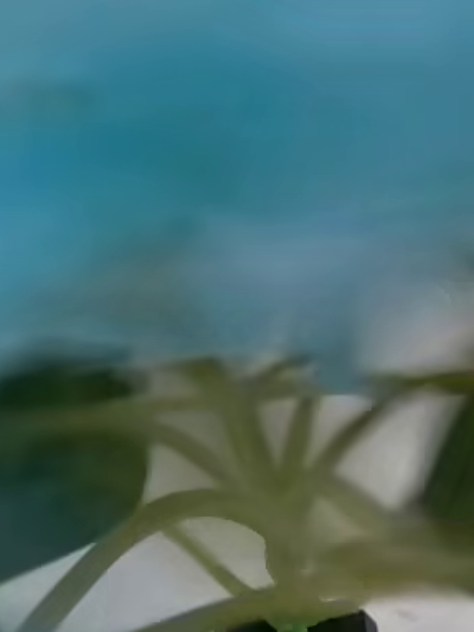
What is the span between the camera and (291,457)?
111 millimetres

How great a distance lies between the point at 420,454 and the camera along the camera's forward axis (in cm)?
11.0

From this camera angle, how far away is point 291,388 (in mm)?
106

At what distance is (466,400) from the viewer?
10.6 cm

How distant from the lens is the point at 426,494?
0.113 m

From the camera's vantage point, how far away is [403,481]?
0.370ft

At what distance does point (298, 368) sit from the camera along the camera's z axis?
10.5cm

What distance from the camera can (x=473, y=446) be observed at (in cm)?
10.8

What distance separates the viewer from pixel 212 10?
0.083 m
